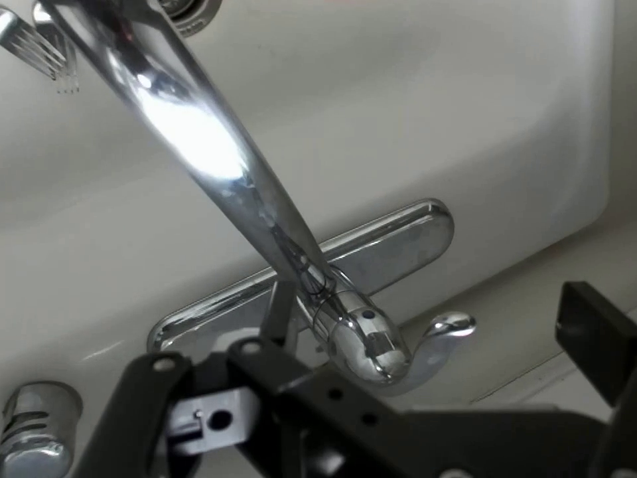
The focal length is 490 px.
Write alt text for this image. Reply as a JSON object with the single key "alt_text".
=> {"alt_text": "A chrome faucet on a white sink seen from above, with black gripper parts at the bottom of the view."}
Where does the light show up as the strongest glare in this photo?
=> The strongest glare is a bright white reflection on the upper part of the shiny metal tube.
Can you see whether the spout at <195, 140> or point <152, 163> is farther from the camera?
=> Point <152, 163>.
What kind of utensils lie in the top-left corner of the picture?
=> Forks
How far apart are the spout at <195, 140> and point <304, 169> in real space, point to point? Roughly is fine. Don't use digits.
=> Two hundred fifty-eight millimetres.
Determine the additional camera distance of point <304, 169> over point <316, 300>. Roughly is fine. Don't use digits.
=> One hundred nine millimetres.
